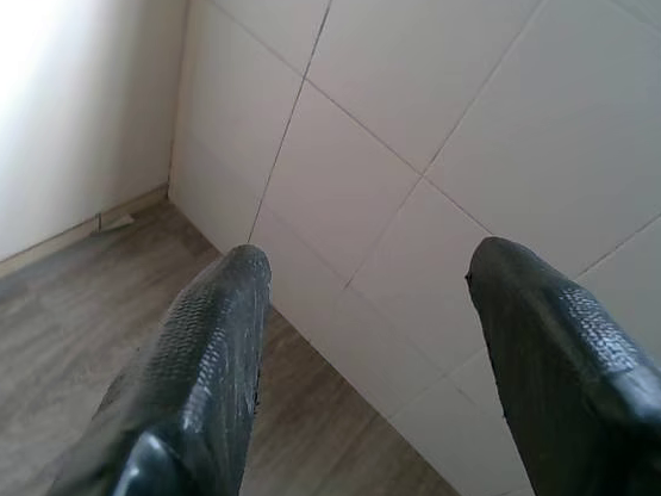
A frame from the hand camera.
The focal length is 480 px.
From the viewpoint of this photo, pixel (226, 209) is 88.6 centimeters away.
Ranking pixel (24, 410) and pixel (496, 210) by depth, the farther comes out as pixel (24, 410).
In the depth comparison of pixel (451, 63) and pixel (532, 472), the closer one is pixel (532, 472).
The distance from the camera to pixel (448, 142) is 52.0 centimeters.
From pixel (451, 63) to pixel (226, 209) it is 53.0 centimeters.
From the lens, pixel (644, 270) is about 45.5 centimeters away.
